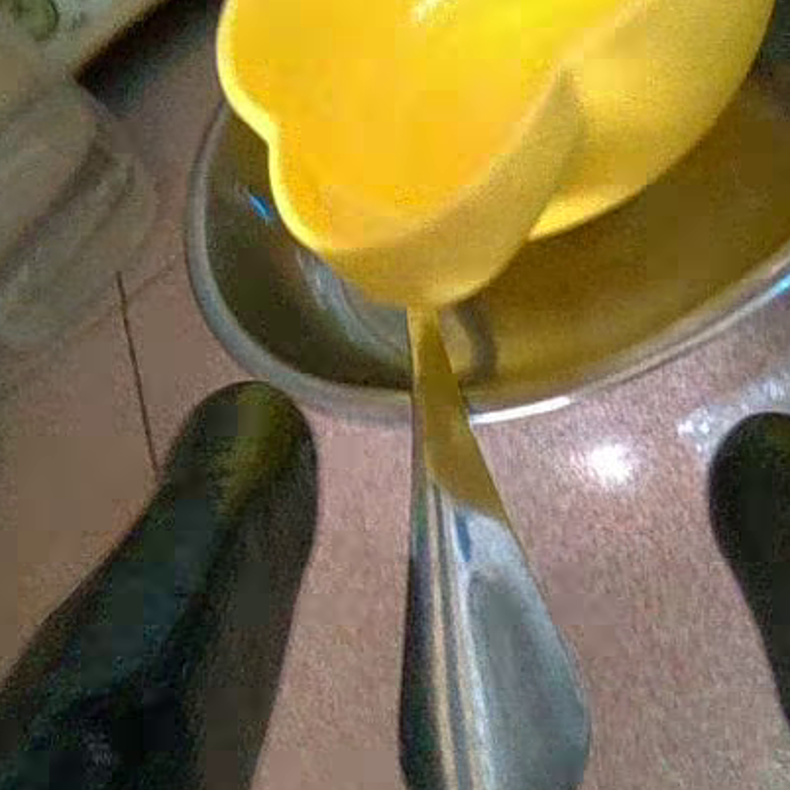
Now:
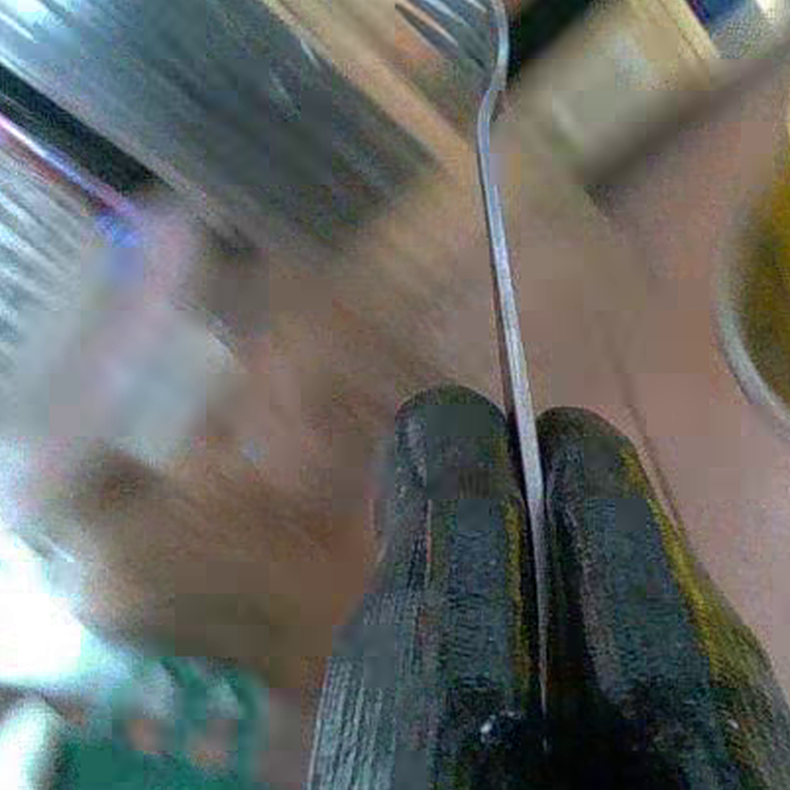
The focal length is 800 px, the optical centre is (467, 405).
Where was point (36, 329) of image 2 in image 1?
out of view
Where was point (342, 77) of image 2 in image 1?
out of view
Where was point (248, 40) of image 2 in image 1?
out of view
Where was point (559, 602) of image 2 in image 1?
on the gripper
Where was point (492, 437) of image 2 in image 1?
on the gripper
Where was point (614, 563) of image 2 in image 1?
on the gripper
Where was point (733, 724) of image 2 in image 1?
on the gripper
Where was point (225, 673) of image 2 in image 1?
out of view
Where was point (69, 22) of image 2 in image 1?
out of view
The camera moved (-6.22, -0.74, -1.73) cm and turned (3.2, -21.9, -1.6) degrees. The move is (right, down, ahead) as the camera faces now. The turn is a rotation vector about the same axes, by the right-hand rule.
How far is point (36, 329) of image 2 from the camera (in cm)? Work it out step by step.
Match in image 1: out of view, so can't triangulate
Depth ≈ 19.8 cm
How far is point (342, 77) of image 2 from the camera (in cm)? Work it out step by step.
Match in image 1: out of view, so can't triangulate
Depth ≈ 23.0 cm
